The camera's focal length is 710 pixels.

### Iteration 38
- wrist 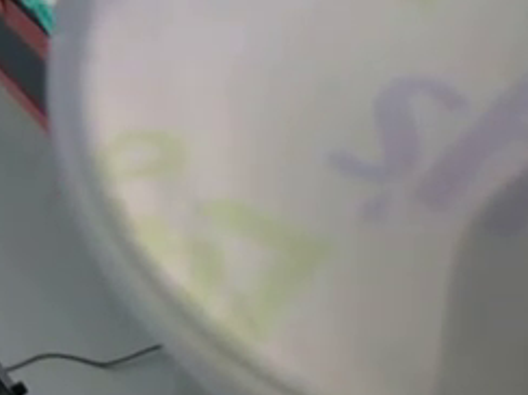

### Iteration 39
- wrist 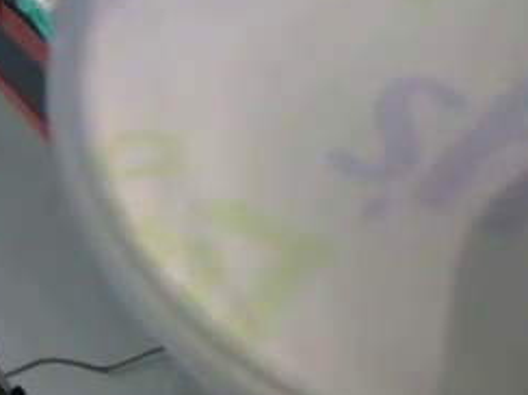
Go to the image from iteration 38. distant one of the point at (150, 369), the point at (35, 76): the point at (35, 76)
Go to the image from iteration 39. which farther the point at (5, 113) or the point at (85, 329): the point at (5, 113)
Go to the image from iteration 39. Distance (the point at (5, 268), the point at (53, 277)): 11 centimeters
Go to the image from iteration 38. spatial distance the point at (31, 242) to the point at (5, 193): 16 centimeters
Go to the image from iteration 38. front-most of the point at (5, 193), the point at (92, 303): the point at (92, 303)
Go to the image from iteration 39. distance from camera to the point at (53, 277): 154 centimeters
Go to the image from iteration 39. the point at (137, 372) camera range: 138 centimeters
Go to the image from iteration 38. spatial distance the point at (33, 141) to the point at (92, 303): 47 centimeters
